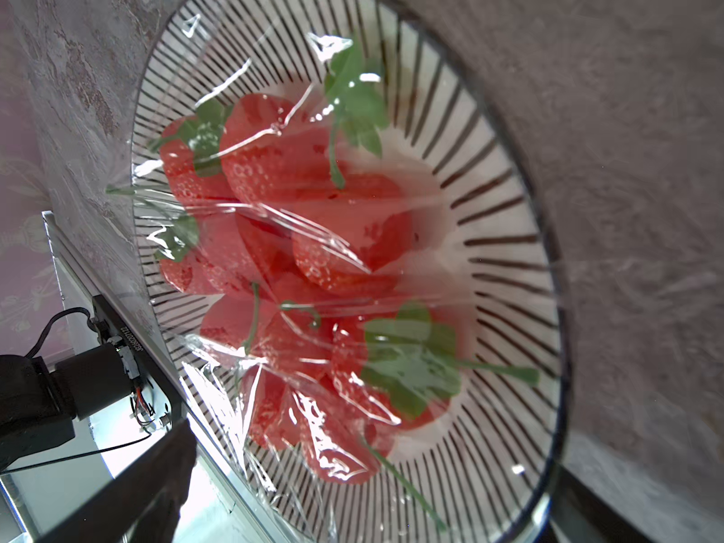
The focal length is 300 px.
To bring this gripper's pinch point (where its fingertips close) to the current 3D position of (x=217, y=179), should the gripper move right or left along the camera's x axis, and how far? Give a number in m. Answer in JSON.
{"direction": "left", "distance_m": 0.047}

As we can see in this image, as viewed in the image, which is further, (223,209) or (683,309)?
(223,209)

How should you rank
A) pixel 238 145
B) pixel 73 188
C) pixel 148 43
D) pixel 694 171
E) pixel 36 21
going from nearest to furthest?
pixel 694 171 → pixel 238 145 → pixel 148 43 → pixel 36 21 → pixel 73 188

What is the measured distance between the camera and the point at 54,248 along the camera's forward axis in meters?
0.466

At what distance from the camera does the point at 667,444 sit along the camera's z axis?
92 mm

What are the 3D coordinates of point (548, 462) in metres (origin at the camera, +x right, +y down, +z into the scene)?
(0.063, 0.061, 0.110)

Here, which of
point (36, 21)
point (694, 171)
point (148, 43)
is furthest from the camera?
point (36, 21)

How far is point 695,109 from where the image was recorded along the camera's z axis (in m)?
0.073

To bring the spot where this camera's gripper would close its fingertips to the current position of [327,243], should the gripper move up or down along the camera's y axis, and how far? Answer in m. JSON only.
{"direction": "up", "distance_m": 0.057}

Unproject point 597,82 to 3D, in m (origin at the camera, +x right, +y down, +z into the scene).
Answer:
(0.058, -0.044, 0.079)

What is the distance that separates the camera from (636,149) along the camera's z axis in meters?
0.079

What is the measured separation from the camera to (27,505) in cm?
72.9

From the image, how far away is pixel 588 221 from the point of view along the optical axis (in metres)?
0.088

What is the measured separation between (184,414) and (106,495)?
29.5cm

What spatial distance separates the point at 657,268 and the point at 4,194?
691 mm

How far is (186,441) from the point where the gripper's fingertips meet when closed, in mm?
46

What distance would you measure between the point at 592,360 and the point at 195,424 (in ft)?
1.087

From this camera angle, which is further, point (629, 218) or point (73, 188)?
point (73, 188)

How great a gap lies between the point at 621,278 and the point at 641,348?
0.019 metres

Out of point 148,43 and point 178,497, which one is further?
point 148,43

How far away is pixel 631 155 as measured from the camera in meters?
0.080

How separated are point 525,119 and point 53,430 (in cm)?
42.0

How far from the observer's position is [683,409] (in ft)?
0.290

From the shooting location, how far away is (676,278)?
0.082 metres

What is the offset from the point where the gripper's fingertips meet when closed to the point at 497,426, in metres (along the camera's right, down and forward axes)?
(0.053, 0.001, 0.014)

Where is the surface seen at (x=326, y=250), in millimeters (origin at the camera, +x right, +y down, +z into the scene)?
(-11, -6, 92)

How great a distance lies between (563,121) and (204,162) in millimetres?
114
